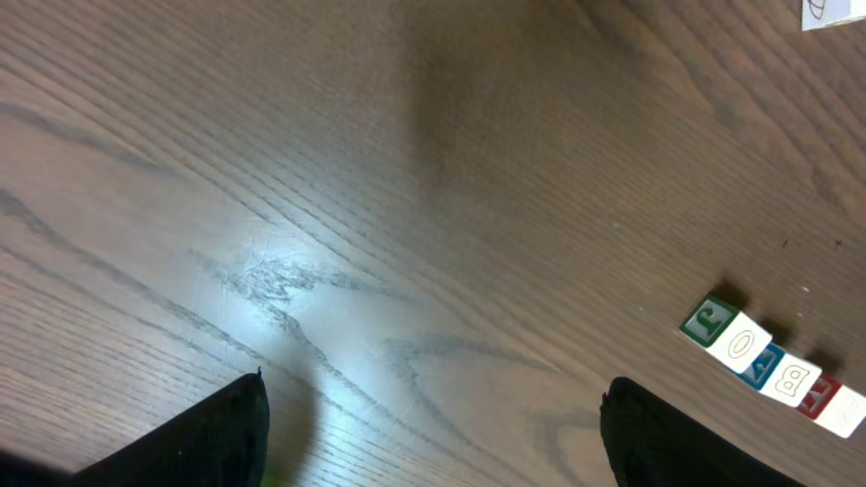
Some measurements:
Which way must you shift to be aligned with the block at pixel [723, 330]: left or right? -> Confirmed: right.
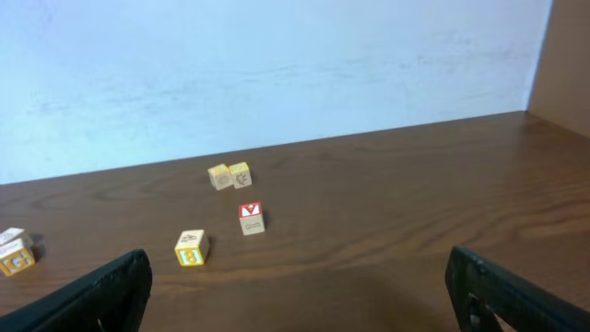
Which way must you shift to be aligned with the block at pixel [191, 248]: left or right? -> Confirmed: left.
